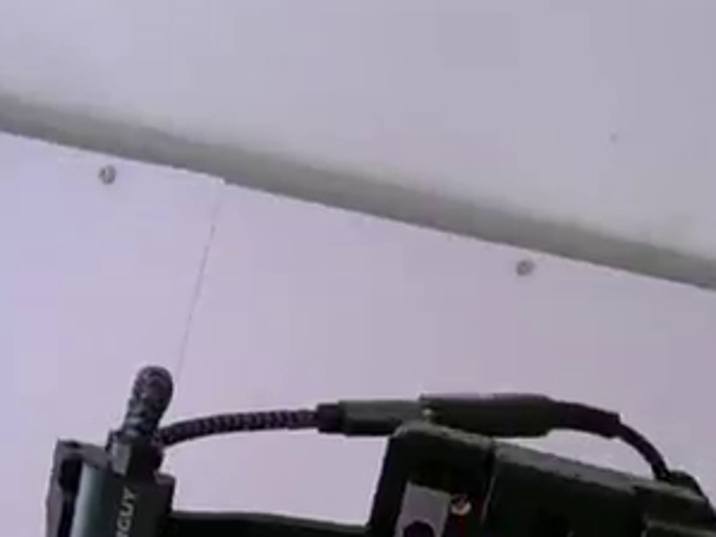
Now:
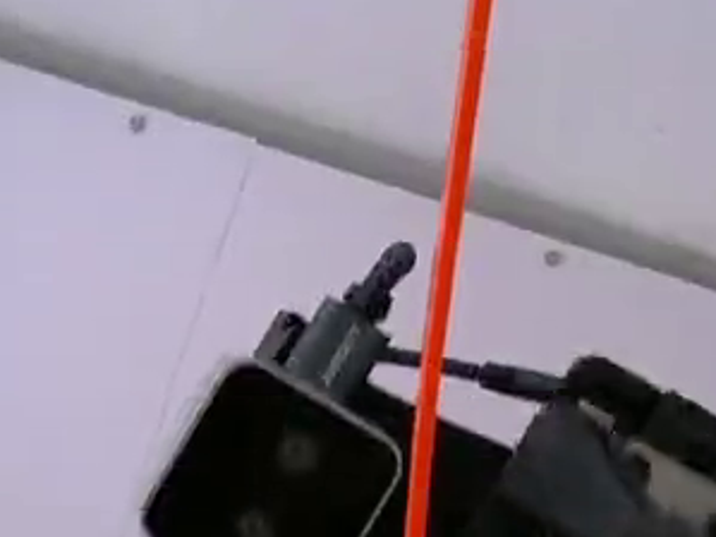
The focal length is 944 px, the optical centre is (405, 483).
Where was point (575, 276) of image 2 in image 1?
[546, 285]
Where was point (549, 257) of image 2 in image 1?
[521, 268]
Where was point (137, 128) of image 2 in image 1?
[107, 181]
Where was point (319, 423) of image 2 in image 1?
moved
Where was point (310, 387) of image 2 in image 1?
moved
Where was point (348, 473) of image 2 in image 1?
moved
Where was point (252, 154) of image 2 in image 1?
[220, 195]
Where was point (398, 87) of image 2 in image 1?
[355, 118]
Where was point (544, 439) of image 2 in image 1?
moved
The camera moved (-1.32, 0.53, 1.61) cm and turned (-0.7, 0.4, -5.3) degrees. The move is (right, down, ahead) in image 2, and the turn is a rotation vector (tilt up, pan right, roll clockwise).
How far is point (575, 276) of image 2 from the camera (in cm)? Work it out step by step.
In image 1: (546, 285)
Lens distortion: small
With the camera's turn undone = (546, 285) rotated by (0.7, -0.4, 5.3) degrees = (558, 287)
Disparity in x = 558 - 575 = -17 px
Pixels from centre = 558 - 405 = 153 px
Depth = (focal length * move right - pixels from centre * move ahead) / disparity = (944 * (-1.32) - 153 * 1.61) / (-17) = (-1246.08 - 246.33) / (-17) = -1492.41 / (-17) = 87.8 cm
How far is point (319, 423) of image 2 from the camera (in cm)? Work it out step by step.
In image 1: it moved, so can't triangulate
Depth ≈ 18.9 cm
